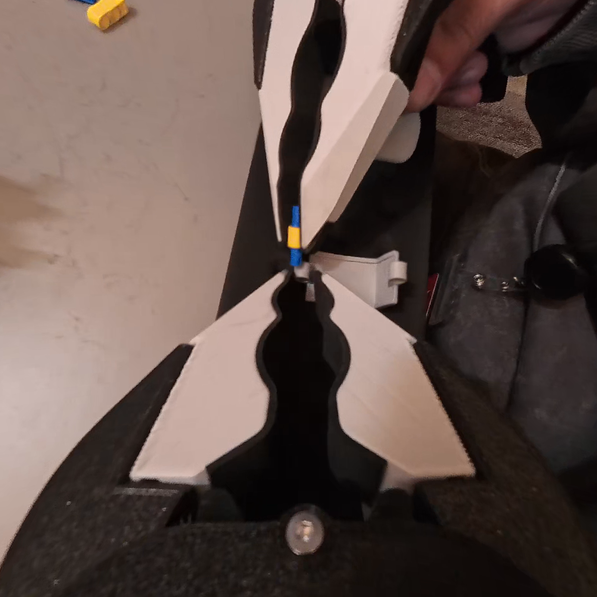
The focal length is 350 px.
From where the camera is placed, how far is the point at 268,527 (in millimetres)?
52

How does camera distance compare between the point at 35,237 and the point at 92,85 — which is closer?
the point at 35,237

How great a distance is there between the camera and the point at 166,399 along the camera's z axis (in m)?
0.079

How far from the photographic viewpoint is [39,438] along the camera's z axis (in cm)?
14.5

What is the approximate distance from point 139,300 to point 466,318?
6.80 inches

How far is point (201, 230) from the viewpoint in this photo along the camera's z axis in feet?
0.592

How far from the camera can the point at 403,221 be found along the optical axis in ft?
0.577

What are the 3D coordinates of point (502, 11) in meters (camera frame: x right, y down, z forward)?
(0.076, -0.106, 0.129)

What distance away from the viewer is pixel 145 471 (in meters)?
0.064

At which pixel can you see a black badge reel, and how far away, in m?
[550, 271], 0.176 m

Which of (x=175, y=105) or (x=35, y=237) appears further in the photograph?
(x=175, y=105)

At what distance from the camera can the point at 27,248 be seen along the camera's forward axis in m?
0.166

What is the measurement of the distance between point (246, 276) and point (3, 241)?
113 mm

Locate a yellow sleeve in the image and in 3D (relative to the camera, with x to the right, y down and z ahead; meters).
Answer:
(294,237), at (-0.001, -0.024, 0.139)

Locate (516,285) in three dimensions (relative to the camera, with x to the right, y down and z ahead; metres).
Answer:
(0.126, -0.008, 0.196)

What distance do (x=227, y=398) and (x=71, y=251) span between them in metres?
0.136

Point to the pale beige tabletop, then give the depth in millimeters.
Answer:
(30, 207), 171 millimeters

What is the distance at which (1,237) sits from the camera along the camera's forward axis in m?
0.166

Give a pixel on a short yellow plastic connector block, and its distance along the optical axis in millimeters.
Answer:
(107,10), 200 millimeters

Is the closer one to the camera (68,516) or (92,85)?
(68,516)

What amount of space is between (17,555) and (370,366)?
2.87 inches
